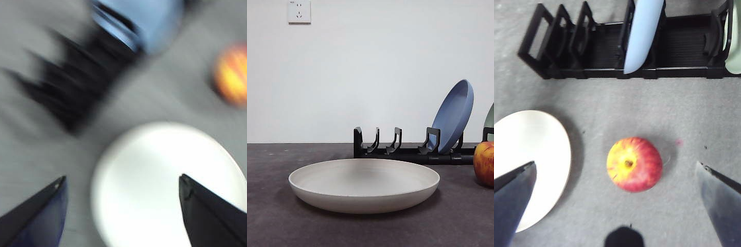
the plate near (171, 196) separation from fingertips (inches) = 12
